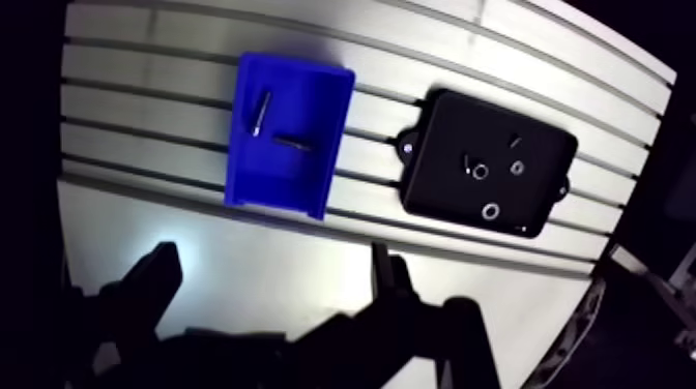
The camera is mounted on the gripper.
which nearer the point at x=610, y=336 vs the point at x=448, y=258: The point at x=448, y=258
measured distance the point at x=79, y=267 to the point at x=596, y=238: 30.5 in
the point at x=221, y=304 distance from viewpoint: 20.4 in
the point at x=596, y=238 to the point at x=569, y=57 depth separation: 4.7 in
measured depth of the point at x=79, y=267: 19.1 in
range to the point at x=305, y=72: 15.7 in
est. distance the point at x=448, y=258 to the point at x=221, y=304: 12.4 in
